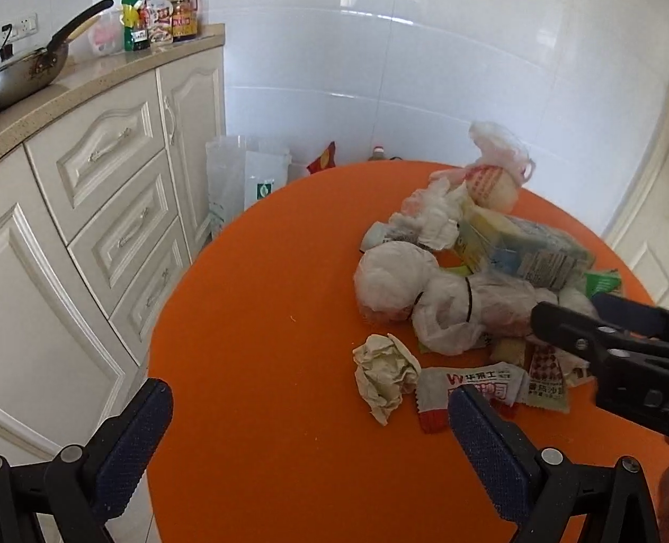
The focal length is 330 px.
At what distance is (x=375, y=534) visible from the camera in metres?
0.161

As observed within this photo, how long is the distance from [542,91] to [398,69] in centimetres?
43.1

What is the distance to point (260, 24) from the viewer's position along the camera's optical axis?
77.0 cm

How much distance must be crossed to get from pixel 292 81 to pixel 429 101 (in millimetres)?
422

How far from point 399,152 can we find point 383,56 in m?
0.310

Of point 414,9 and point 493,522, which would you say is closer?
point 493,522

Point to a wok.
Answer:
[17, 79]

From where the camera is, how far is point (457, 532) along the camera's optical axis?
6.33 inches

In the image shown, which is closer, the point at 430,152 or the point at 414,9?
the point at 414,9

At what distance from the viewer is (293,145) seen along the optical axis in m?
1.059

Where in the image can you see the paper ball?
(385, 376)

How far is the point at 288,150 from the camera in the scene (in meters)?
1.073

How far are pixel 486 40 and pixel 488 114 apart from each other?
0.223 metres

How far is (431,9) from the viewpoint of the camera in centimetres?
64.1

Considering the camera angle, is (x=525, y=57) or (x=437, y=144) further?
(x=437, y=144)

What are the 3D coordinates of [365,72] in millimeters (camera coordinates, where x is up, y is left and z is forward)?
(575, -103, 826)

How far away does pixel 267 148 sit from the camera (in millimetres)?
1087

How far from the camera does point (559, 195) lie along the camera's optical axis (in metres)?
0.886

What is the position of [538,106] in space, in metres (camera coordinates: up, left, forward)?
(0.471, -0.605, 0.731)
